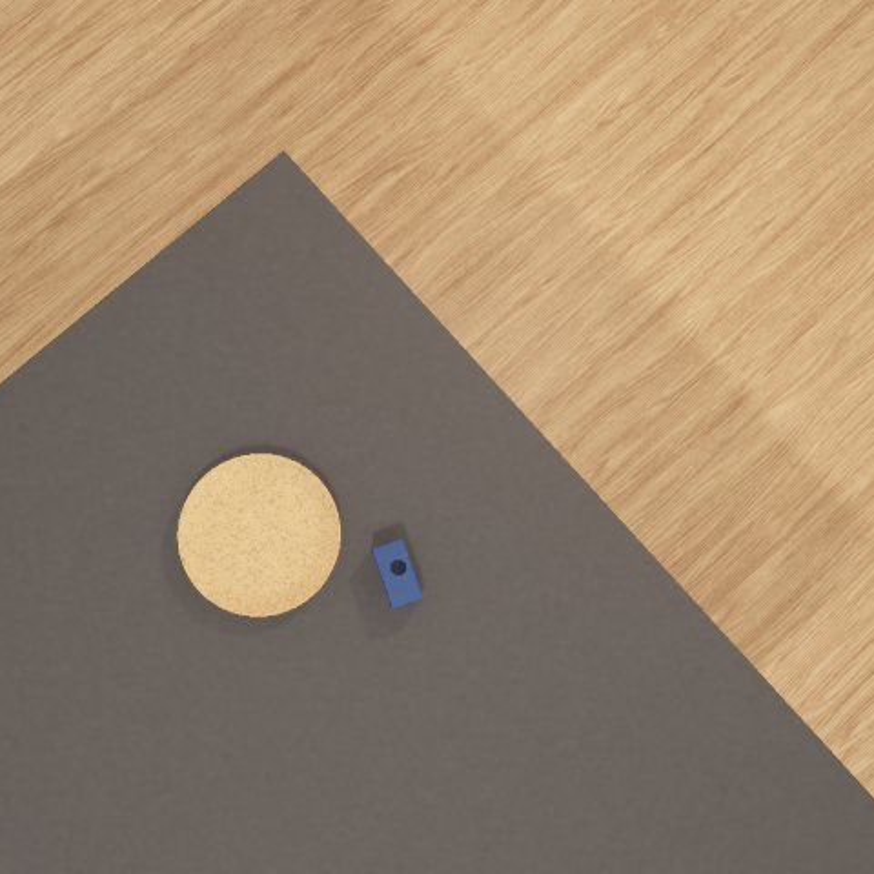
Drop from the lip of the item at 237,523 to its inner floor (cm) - 1.2 centimetres
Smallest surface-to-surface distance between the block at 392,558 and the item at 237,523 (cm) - 3.4 centimetres
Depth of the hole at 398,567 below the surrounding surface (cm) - 2.2 centimetres
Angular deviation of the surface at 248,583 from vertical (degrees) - 89°
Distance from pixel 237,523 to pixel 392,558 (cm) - 16.9 centimetres
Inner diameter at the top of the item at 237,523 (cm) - 16.7 centimetres
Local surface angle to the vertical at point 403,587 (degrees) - 90°
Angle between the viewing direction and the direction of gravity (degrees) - 9°
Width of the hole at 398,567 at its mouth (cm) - 1.7 centimetres
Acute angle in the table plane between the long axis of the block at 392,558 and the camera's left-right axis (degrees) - 70°
